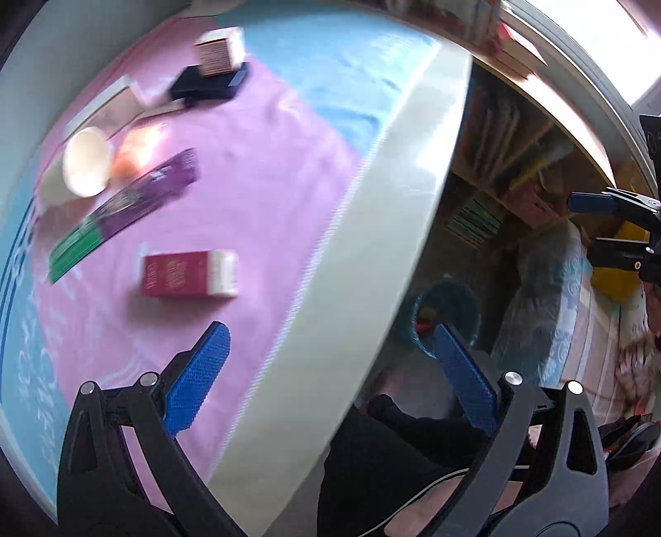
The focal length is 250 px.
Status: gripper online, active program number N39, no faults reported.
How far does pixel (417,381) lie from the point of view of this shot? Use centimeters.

That's 85.5 centimeters.

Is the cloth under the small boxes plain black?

No, it isn't.

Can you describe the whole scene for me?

A gripper with blue textured pads is held over a table covered with a pink and light blue cloth, where small boxes, a purple and green wrapper and a pale round object are lying. To the right, beyond the table edge, there are crowded shelves, a blue bin on the floor and part of a person.

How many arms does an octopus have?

An octopus has eight arms.

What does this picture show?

It shows a gripper's view of a table with small packaged items on a pink and blue cloth, beside a cluttered area of shelves.

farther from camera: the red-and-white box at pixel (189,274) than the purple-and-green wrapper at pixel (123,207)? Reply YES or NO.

NO

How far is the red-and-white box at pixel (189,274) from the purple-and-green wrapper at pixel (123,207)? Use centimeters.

I'd say 11.7 centimeters.

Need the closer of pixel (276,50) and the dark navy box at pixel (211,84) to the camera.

The dark navy box at pixel (211,84) is nearer.

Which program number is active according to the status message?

N39

